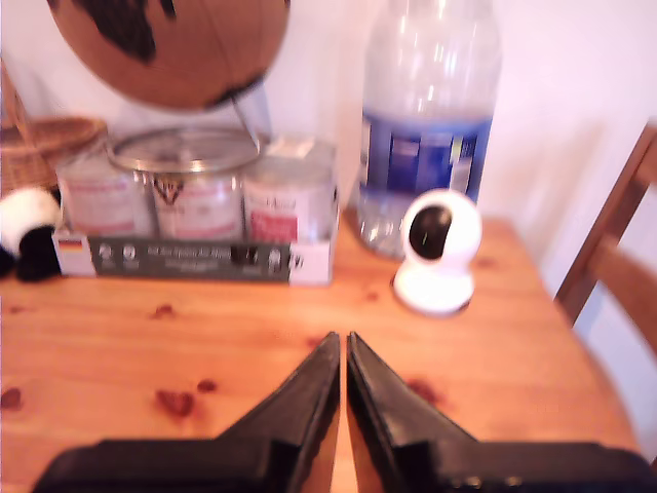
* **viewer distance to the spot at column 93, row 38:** 42.5 cm
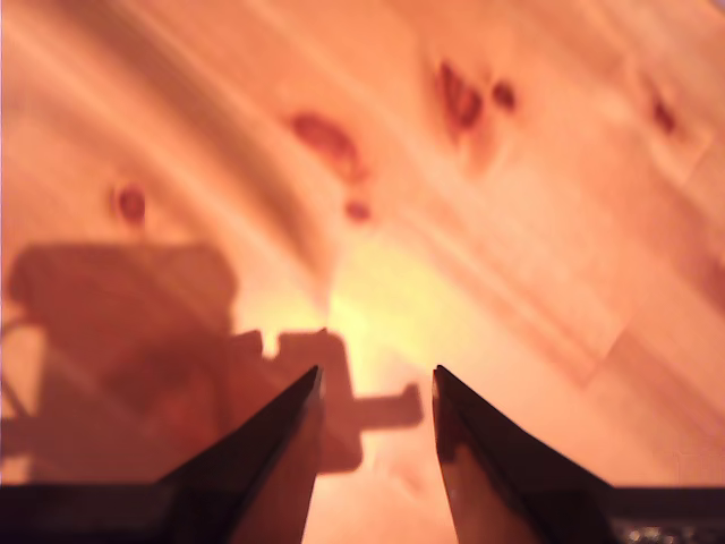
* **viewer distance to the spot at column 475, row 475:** 9.5 cm
